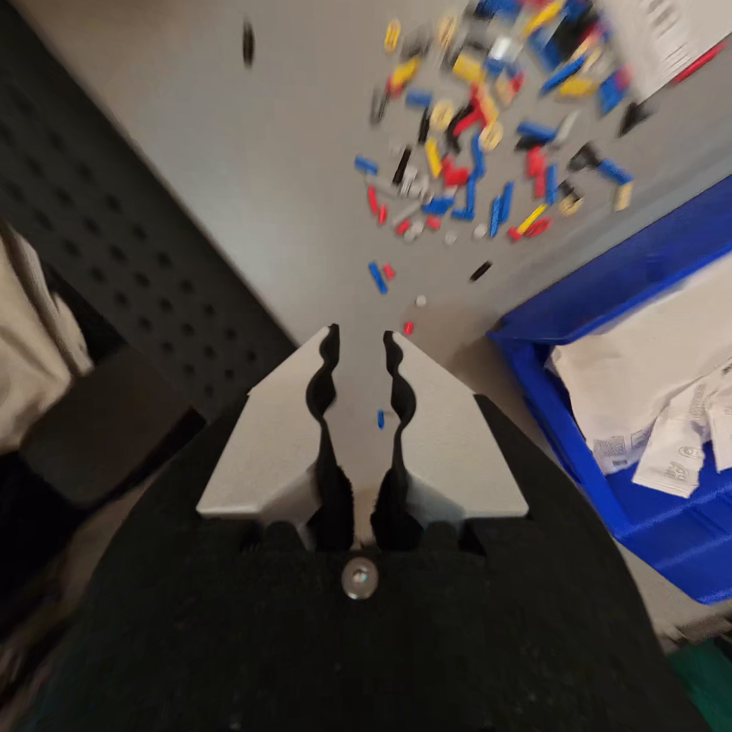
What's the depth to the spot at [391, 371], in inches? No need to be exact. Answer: roughly 5 in
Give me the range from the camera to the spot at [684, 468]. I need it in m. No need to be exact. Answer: roughly 0.21 m
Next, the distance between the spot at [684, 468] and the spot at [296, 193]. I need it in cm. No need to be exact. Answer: roughly 33 cm
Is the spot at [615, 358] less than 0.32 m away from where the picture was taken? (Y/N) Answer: Y
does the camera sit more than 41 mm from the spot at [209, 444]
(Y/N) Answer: Y
